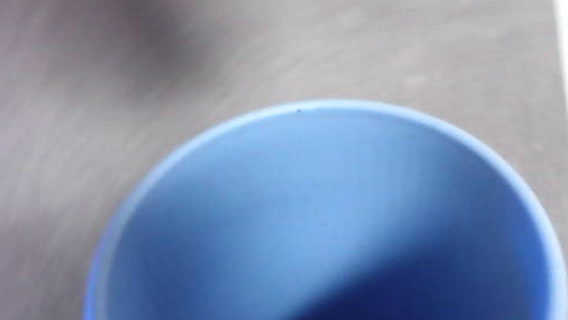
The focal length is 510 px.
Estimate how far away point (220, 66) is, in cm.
25.1
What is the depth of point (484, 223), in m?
0.098
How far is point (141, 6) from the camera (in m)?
0.218
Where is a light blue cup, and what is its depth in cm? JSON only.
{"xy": [329, 286], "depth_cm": 13.5}
